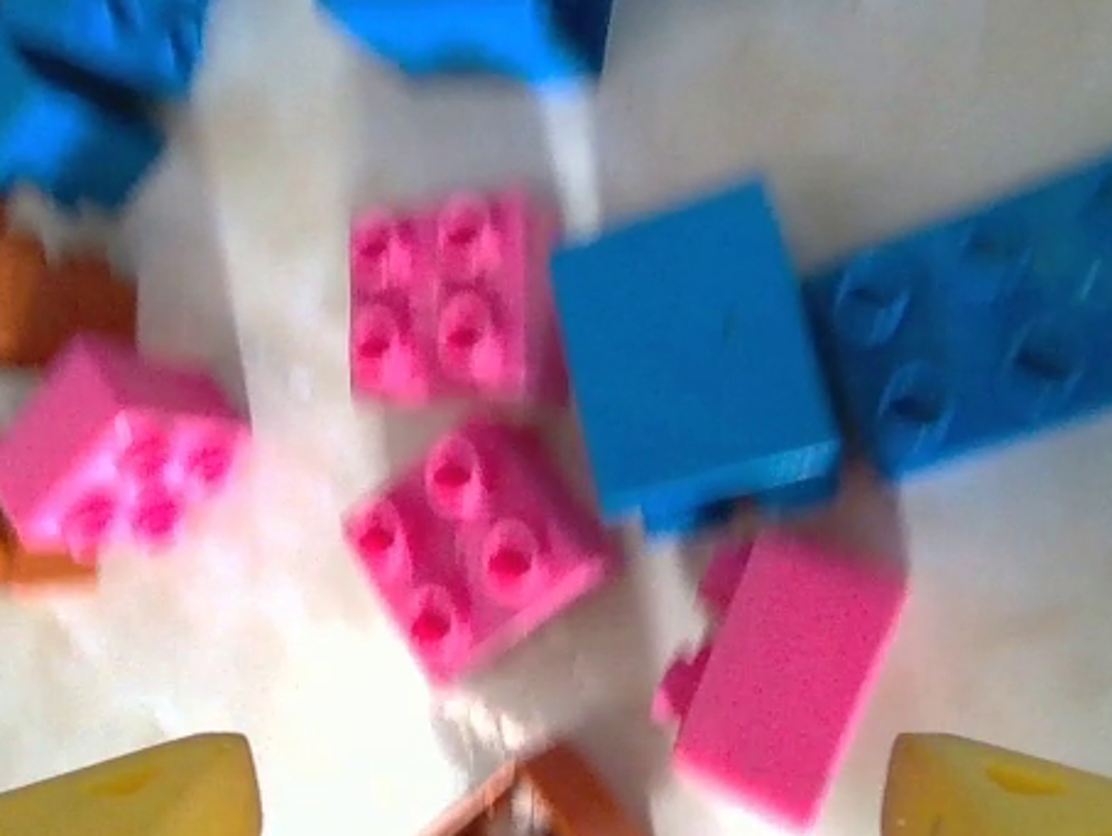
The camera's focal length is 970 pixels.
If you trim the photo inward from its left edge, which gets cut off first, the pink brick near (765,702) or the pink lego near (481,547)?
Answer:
the pink lego
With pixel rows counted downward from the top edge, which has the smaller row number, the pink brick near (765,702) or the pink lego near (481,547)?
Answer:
the pink lego
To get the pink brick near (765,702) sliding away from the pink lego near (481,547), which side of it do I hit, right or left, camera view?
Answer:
left
